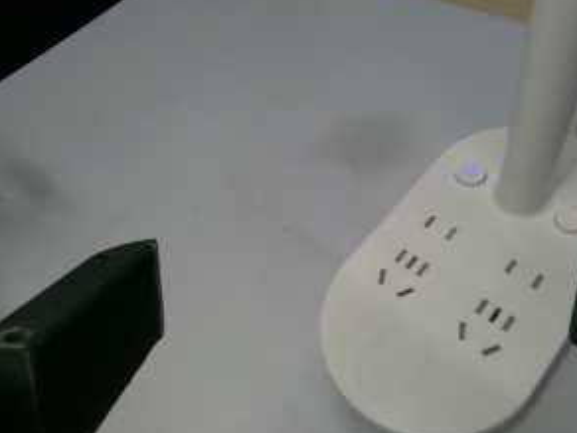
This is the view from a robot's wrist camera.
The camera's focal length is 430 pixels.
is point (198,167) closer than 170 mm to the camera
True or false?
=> False
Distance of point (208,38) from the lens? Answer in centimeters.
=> About 42.0 cm
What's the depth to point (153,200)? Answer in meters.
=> About 0.321 m
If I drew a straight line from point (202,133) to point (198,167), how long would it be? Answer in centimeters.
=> About 3.6 cm
